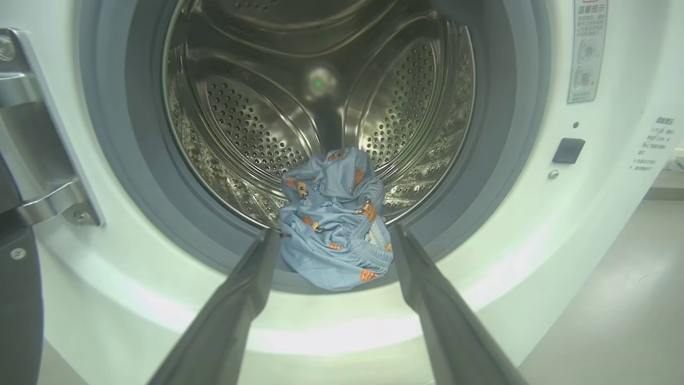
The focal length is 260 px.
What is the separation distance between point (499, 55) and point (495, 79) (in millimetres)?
19

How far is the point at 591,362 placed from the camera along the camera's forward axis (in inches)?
20.70

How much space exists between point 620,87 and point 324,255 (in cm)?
28.4

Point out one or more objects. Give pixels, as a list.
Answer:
- washing machine door [18, 309]

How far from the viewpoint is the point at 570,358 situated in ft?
1.75

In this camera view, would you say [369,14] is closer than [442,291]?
No

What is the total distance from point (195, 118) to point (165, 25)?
339mm

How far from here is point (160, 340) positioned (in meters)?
0.27

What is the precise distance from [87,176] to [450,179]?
32.7 cm

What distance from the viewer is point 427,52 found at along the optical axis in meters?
0.51

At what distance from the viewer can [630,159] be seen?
0.21 metres

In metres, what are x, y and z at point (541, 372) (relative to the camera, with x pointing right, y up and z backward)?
(0.407, -0.335, -0.511)

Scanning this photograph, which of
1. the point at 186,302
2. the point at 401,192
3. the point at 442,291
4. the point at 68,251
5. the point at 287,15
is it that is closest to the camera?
the point at 442,291

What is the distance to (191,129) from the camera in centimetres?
46.9

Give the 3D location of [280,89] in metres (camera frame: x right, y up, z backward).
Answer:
(-0.117, 0.227, -0.504)

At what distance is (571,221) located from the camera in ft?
0.80

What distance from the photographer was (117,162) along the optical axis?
18.7 cm

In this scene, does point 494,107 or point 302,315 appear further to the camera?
point 302,315
